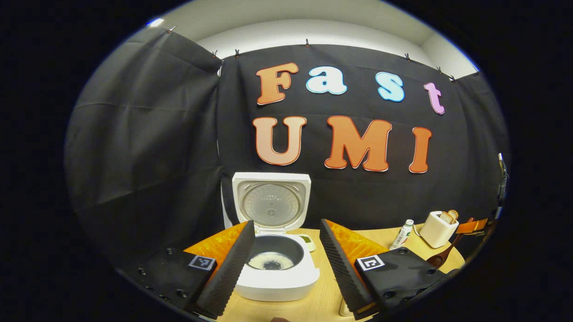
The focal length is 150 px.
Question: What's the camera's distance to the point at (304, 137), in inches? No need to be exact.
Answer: 31 inches

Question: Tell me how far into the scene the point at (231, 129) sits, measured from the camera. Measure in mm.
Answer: 959 millimetres

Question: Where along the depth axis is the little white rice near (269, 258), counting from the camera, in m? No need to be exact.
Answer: 0.45 metres

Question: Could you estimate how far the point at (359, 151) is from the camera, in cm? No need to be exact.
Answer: 68 centimetres

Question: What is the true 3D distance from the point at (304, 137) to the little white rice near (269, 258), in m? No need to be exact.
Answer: 0.67 metres

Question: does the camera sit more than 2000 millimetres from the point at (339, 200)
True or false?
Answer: false

